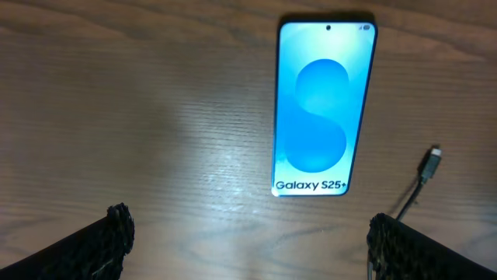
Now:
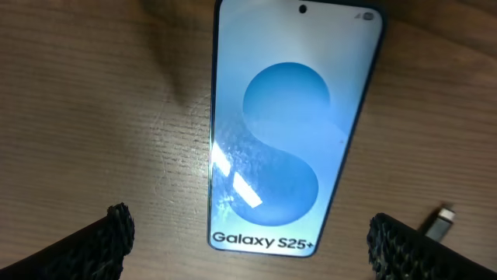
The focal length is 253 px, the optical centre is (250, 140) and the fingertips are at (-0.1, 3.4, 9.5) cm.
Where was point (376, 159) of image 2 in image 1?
[382, 118]
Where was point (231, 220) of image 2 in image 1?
[288, 171]
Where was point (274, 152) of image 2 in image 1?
[317, 118]
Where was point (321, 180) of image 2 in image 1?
[347, 135]
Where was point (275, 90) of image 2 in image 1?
[315, 77]
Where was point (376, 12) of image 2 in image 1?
[370, 24]
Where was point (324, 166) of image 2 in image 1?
[349, 125]
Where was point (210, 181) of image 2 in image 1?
[275, 143]
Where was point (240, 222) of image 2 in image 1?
[294, 171]
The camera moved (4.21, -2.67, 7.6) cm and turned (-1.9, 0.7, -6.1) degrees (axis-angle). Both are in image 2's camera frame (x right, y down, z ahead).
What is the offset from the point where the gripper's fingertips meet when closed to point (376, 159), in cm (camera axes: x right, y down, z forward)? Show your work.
Match in image 1: (382, 118)
Lens distortion: small
With the camera's turn undone = (382, 118) rotated by (1.9, -0.7, 6.1) degrees = (380, 124)
Shift in y = 124 − 159 = -35 px
Pixels from centre = 124 − 140 = -16 px
Depth = (focal length × move down − pixels from centre × move ahead) / shift = (253 × (-2.67) − (-16) × 7.6) / (-35) = (-675.51 − (-121.6)) / (-35) = -553.91 / (-35) = 15.8 cm
Right of the camera = (x − centre x) × depth / focal length = (376 − 250) × 15.8 / 253 = 7.9 cm
Down from the camera = (y − centre y) × depth / focal length = (159 − 140) × 15.8 / 253 = 1.2 cm
From the fingertips = (right, down, depth) − fingertips = (7.9, 1.2, 15.8) − (-0.1, 3.4, 9.5) = (8.0, -2.2, 6.3) cm
Would the fingertips close on that exact spot? no
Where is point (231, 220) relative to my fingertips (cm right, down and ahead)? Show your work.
Match in image 1: (288, 171)
Lens distortion: small
With the camera's turn undone = (288, 171) rotated by (1.9, -0.7, 6.1) degrees = (282, 166)
Shift in y = 166 − 220 = -54 px
Pixels from centre = 166 − 140 = 26 px
Depth = (focal length × move down − pixels from centre × move ahead) / shift = (253 × (-2.67) − 26 × 7.6) / (-54) = (-675.51 − 197.6) / (-54) = -873.11 / (-54) = 16.2 cm
Right of the camera = (x − centre x) × depth / focal length = (231 − 250) × 16.2 / 253 = -1.2 cm
Down from the camera = (y − centre y) × depth / focal length = (220 − 140) × 16.2 / 253 = 5.1 cm
From the fingertips = (right, down, depth) − fingertips = (-1.2, 5.1, 16.2) − (-0.1, 3.4, 9.5) = (-1.1, 1.7, 6.7) cm
Would the fingertips close on that exact spot? no
